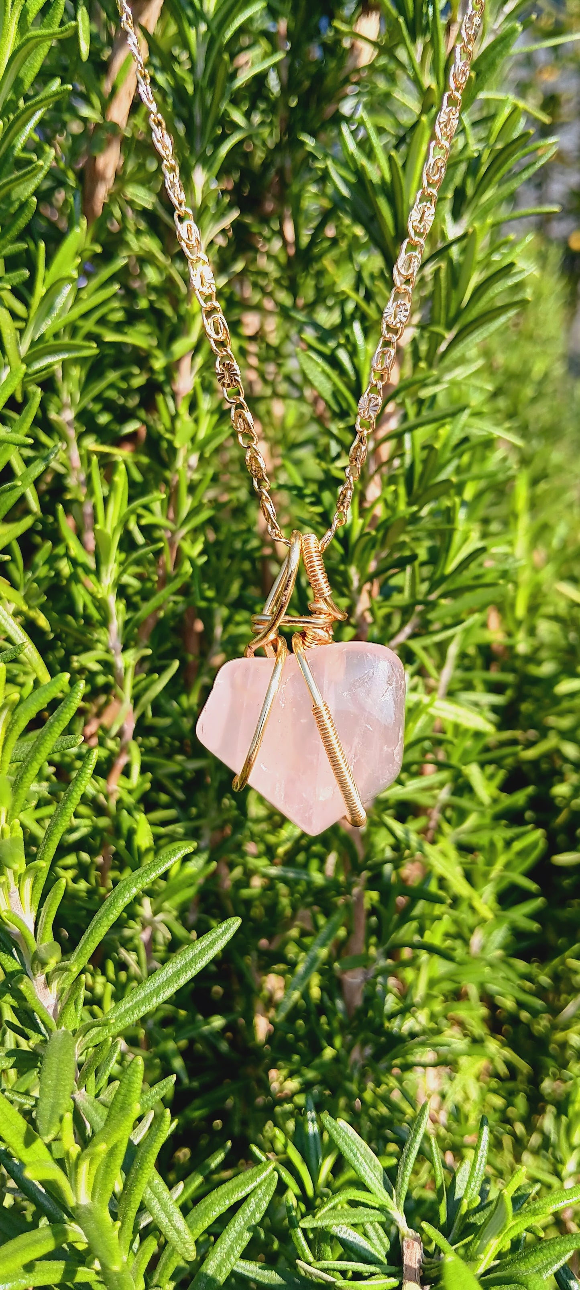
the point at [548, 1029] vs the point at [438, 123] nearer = The point at [438, 123].
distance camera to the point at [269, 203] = 17.2 centimeters.
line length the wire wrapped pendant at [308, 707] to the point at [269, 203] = 9.4 centimeters.
